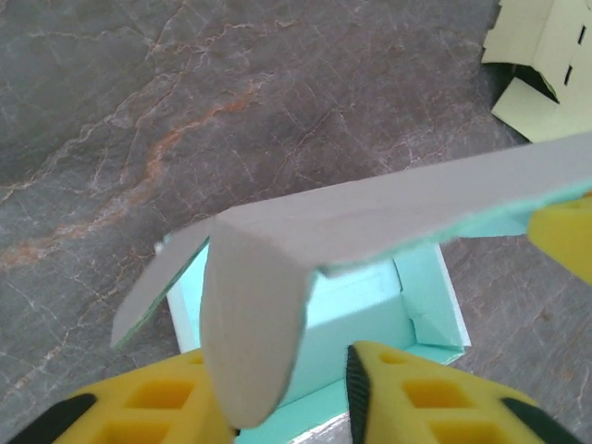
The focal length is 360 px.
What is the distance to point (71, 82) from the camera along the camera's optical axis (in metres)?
0.185

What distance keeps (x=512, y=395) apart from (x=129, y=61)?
8.62 inches

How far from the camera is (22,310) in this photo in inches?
6.73

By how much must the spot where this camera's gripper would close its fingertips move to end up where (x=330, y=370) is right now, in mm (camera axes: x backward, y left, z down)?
(-136, -24, 59)

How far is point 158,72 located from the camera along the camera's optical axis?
0.203m

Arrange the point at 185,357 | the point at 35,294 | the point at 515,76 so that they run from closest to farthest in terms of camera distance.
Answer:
the point at 185,357
the point at 35,294
the point at 515,76

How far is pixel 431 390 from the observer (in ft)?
0.234

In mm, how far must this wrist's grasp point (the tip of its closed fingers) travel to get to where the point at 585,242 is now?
118

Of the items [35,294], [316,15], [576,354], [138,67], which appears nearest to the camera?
[35,294]

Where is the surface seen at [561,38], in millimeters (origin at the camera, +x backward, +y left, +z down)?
(-307, -229, -157)

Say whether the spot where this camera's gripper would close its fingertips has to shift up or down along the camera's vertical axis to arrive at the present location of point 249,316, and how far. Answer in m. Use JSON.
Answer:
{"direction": "up", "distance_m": 0.019}

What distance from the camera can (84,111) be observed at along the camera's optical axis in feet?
0.612

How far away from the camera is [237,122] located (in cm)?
22.0

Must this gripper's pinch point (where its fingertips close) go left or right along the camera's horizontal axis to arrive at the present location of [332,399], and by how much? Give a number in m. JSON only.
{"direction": "right", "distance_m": 0.023}

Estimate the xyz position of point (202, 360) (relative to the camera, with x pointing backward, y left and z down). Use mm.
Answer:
(-77, 19, 29)

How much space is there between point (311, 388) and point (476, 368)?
0.152 m

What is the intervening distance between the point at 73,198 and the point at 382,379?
0.175 metres

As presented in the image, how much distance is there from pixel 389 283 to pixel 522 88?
21.1cm

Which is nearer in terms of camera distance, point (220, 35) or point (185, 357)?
point (185, 357)

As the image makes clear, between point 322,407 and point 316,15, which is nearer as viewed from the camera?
point 322,407

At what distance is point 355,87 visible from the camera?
257 mm

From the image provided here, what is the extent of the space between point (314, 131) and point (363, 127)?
40mm

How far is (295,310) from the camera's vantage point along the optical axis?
0.051m

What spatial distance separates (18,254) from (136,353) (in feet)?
0.245

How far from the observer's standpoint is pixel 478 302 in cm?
29.4

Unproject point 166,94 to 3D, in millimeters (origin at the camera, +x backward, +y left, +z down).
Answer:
(-204, 71, -72)

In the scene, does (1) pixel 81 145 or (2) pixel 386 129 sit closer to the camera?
(1) pixel 81 145
